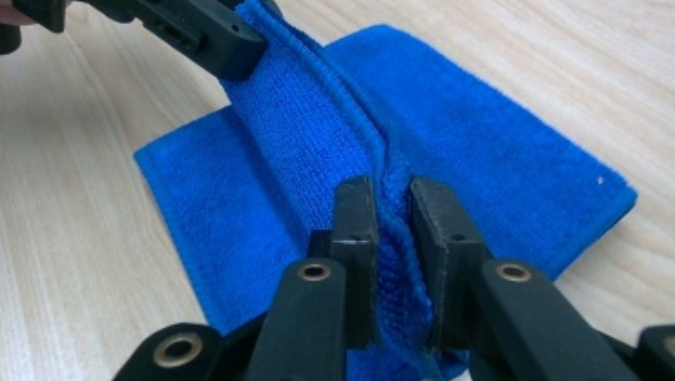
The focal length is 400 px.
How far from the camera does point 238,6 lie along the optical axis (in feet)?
0.479

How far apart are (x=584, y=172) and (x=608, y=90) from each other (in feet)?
0.252

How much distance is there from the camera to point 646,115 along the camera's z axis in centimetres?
17.4

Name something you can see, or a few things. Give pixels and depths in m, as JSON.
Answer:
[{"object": "blue cloth", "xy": [498, 148], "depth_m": 0.151}]

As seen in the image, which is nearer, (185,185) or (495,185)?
(495,185)

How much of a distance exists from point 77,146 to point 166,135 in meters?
0.069

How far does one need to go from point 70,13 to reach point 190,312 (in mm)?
259

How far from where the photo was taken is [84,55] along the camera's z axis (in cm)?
25.7

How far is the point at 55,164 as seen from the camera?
0.675 ft

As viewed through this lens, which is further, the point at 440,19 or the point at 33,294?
the point at 440,19

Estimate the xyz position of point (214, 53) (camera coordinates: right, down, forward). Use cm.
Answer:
(-4.2, -4.7, 13.8)

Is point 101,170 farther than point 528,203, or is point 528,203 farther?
point 101,170

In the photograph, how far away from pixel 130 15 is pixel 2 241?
0.404ft

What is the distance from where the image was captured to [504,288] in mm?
61

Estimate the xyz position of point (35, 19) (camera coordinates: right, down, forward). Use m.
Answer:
(-0.108, -0.061, 0.145)

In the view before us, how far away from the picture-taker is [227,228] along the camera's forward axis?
155mm

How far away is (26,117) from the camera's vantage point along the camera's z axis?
23.0 cm

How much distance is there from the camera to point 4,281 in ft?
0.562
